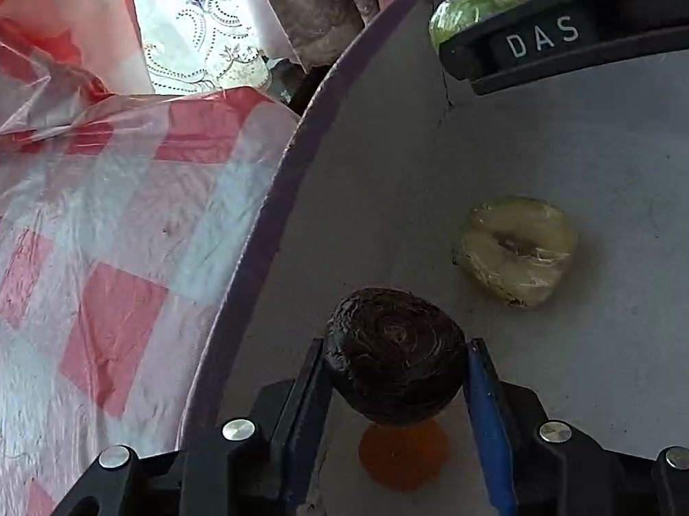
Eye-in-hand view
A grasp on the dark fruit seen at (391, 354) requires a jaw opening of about 40 mm.
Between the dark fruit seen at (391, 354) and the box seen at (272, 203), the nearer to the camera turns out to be the dark fruit.
